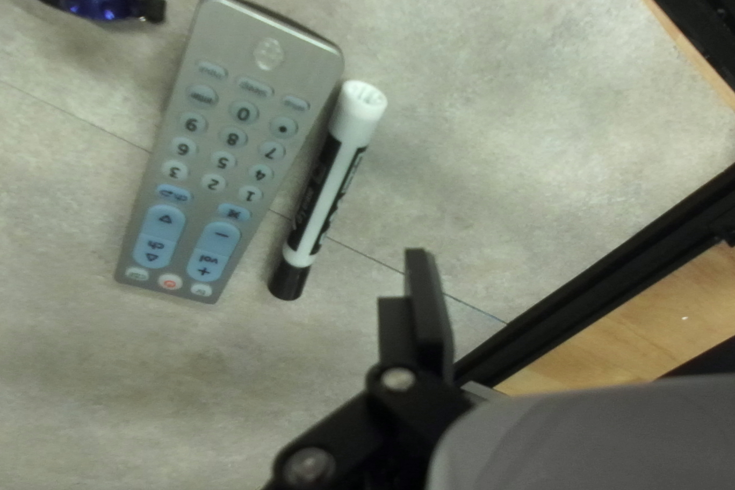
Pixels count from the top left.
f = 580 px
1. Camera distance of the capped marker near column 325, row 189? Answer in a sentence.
That's 0.243 meters.
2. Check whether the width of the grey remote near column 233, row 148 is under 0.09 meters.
yep
